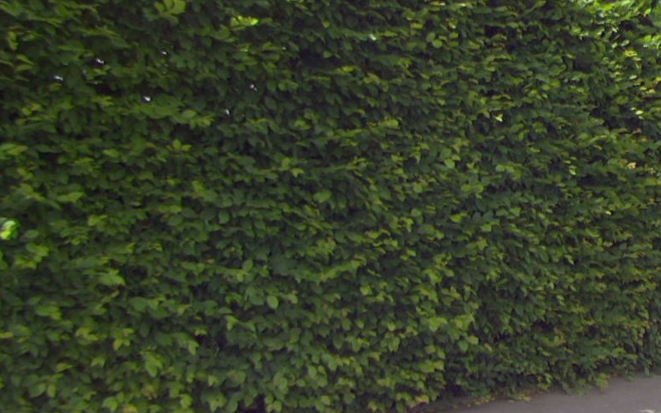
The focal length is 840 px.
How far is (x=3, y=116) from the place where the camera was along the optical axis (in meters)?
3.97

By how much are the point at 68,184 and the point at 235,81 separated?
931mm

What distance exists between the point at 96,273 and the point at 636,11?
158 inches

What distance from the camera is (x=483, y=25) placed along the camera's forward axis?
508 centimetres

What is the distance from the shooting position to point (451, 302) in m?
5.17

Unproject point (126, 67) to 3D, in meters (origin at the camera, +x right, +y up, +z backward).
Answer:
(-0.93, 0.62, -4.14)

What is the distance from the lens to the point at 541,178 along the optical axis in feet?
17.9

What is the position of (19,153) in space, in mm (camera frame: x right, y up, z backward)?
(-1340, 226, -3970)

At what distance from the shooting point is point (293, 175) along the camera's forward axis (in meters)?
4.66

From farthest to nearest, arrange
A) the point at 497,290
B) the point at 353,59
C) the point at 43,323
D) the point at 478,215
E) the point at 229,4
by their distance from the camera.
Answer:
the point at 497,290 → the point at 478,215 → the point at 353,59 → the point at 229,4 → the point at 43,323

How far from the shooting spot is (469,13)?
5088 millimetres

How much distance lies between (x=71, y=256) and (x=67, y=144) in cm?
50

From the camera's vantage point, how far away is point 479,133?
204 inches

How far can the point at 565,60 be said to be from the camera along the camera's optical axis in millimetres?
5473

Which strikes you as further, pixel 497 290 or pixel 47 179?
pixel 497 290

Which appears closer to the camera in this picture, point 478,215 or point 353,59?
point 353,59

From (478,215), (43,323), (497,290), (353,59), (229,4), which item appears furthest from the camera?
(497,290)

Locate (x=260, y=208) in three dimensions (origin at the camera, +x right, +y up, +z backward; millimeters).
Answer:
(-351, -8, -4568)

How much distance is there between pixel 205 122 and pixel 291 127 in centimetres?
45

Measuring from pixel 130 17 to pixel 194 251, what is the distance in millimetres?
1132

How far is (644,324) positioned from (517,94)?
7.29ft

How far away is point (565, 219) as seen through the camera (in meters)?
5.59

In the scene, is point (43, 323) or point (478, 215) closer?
point (43, 323)
